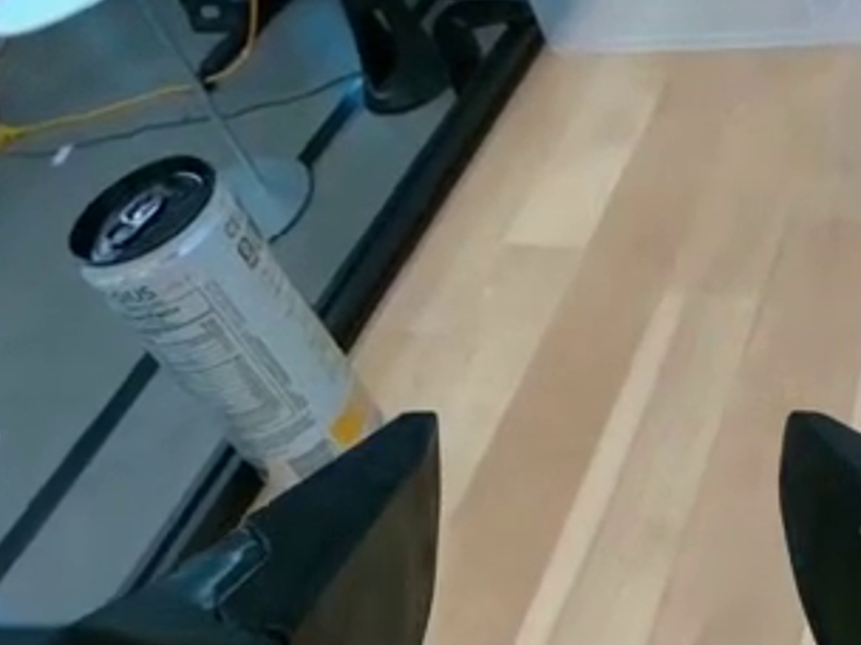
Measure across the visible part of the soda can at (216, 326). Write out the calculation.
Physical size ~ 5.4 cm
Endpoints: (161, 367), (284, 277)
Size in the image = sqrt((284 - 161)**2 + (367 - 277)**2) = 152 px
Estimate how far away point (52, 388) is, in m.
1.94
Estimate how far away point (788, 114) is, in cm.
48.2
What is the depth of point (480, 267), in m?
0.48
